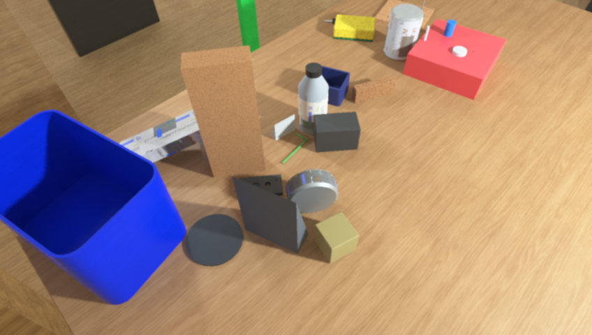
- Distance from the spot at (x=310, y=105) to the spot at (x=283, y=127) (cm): 8
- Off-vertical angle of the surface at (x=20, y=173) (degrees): 0
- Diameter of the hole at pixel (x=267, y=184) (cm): 1
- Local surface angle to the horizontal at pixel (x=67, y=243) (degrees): 0
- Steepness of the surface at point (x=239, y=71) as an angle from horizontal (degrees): 90
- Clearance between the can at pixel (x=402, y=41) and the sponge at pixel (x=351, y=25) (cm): 4
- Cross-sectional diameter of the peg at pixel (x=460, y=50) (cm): 3
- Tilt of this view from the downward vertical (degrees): 39
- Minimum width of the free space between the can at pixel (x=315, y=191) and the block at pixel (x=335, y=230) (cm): 3
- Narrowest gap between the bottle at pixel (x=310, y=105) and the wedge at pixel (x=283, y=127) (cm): 1
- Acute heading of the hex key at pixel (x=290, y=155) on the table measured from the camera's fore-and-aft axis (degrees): 40
